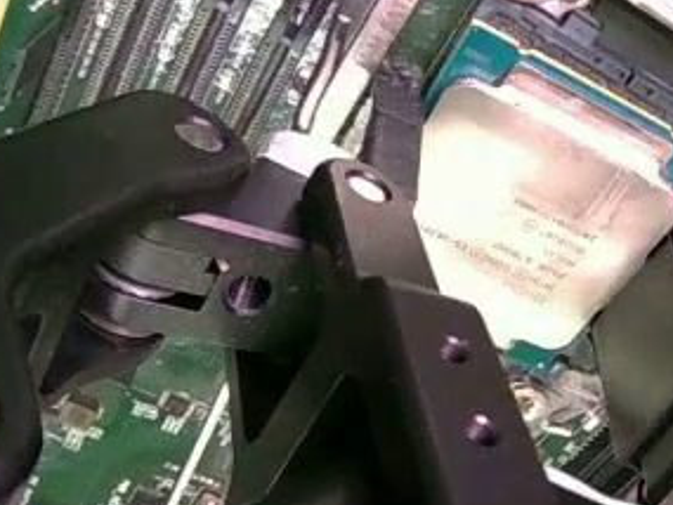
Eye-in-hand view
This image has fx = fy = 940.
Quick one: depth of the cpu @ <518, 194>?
14.3 cm or so.
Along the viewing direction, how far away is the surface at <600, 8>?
It's about 13.6 cm away.
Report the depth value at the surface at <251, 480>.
That's 10.0 cm.
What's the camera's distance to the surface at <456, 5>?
Roughly 13.9 cm.
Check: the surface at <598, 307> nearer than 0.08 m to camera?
Nope
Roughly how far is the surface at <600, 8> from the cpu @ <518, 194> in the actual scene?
roughly 3.0 cm
